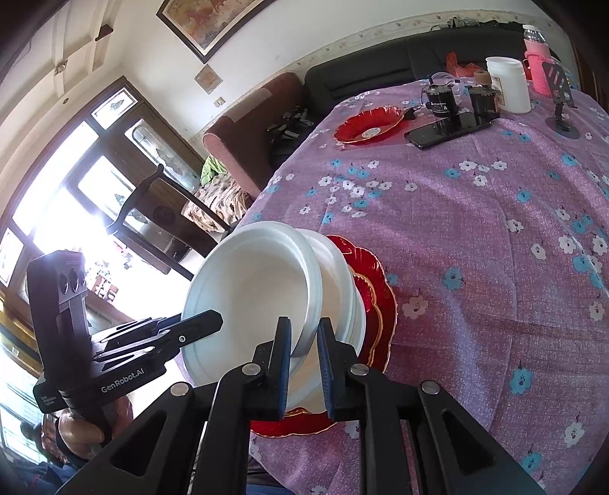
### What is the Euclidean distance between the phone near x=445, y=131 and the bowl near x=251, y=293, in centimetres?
39.3 centimetres

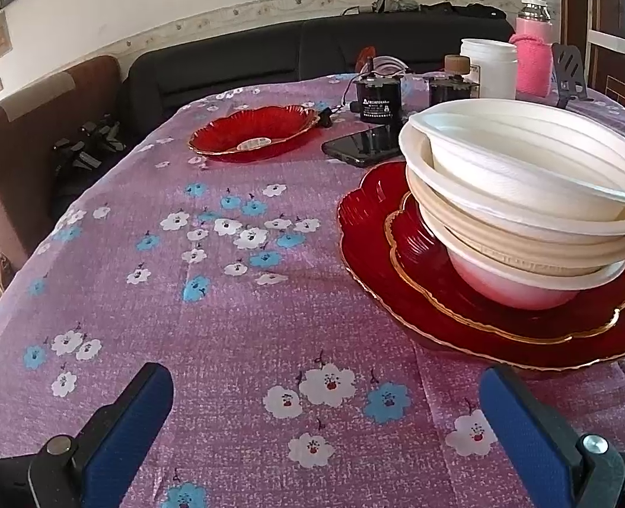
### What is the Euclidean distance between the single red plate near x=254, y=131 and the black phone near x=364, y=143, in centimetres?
16.6 centimetres

